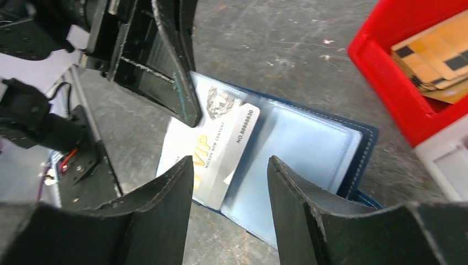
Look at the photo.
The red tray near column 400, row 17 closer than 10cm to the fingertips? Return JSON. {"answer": false}
